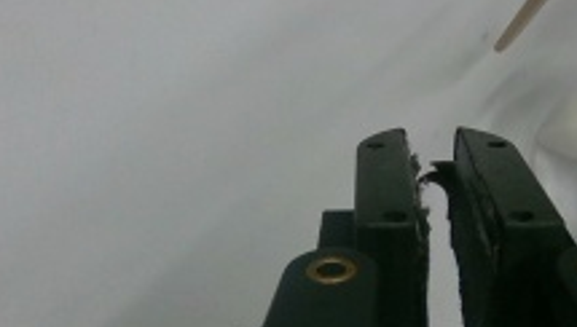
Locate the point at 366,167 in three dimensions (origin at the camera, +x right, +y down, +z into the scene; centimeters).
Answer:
(1.4, 0.1, 10.1)

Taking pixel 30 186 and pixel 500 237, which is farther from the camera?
pixel 30 186

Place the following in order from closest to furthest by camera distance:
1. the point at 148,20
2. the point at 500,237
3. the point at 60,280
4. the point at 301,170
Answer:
1. the point at 500,237
2. the point at 60,280
3. the point at 301,170
4. the point at 148,20

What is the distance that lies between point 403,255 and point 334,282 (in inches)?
0.55

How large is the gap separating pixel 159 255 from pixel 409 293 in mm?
120

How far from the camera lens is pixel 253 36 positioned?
0.753ft

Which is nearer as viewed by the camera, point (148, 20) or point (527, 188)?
point (527, 188)

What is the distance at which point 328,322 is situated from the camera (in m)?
0.066

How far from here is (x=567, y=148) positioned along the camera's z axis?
0.217 m

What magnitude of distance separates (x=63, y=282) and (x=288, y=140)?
83 mm

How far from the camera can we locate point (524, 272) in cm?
7.8

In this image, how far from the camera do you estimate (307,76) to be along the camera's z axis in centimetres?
22.3

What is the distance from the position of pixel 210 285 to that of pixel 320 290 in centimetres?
11.8

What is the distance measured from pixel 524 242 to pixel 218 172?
0.137 metres

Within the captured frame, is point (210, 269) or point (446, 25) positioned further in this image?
point (446, 25)

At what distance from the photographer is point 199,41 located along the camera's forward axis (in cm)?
22.6

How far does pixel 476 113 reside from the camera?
0.726 ft

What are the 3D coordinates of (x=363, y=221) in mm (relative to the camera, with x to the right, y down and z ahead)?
(11, 9, 85)

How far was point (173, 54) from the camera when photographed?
0.223 m

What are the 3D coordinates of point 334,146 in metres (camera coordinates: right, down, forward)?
(0.017, -0.006, 0.210)

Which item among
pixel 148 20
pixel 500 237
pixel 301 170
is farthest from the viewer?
pixel 148 20

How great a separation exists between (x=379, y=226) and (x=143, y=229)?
123mm

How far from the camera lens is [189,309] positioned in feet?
0.593
